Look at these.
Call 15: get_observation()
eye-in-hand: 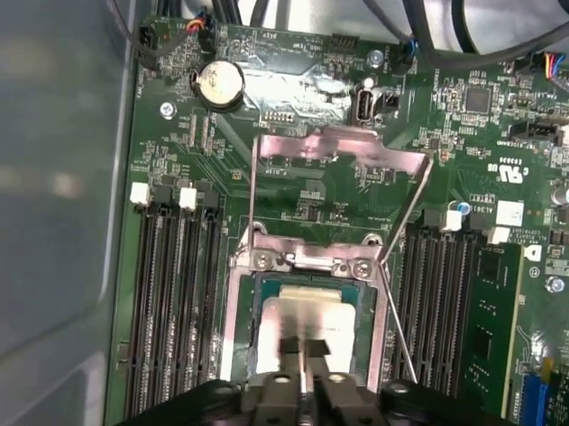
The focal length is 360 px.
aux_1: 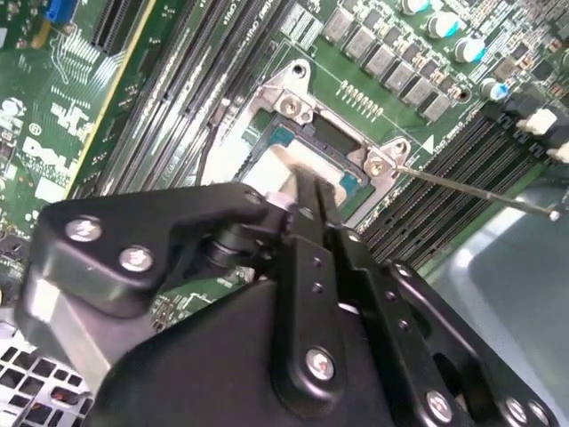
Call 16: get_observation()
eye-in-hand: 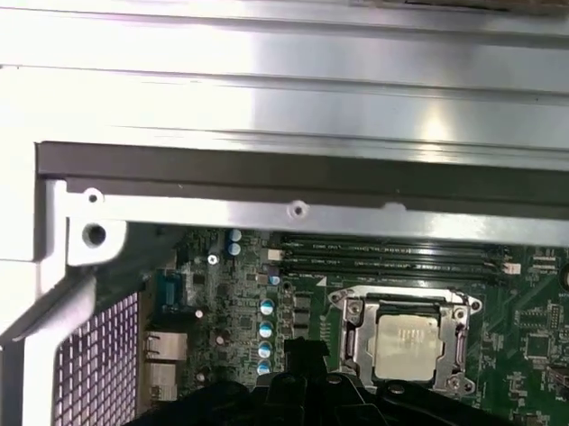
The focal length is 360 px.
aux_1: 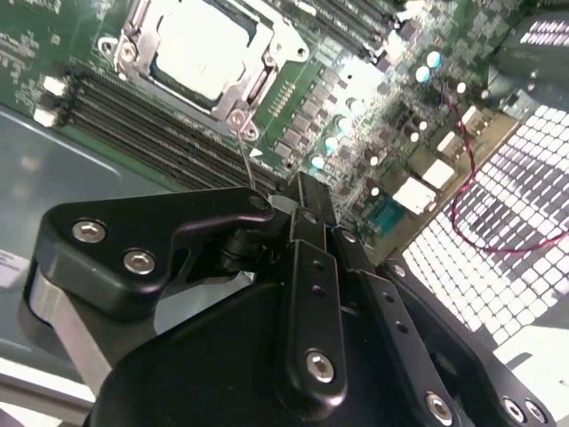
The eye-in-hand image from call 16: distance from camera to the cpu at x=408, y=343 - 23.2 cm
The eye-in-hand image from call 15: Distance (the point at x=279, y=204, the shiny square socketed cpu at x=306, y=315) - 5.3 cm
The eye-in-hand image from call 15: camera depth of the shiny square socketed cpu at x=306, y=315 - 16.3 cm
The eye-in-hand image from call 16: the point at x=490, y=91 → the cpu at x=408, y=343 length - 19.0 cm
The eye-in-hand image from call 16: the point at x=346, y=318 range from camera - 23.5 cm
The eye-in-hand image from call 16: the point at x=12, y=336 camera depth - 9.5 cm
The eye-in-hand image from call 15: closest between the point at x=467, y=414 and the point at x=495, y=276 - the point at x=467, y=414
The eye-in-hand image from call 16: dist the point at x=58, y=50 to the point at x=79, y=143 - 21.4 cm
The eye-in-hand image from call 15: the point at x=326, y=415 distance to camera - 9.9 cm
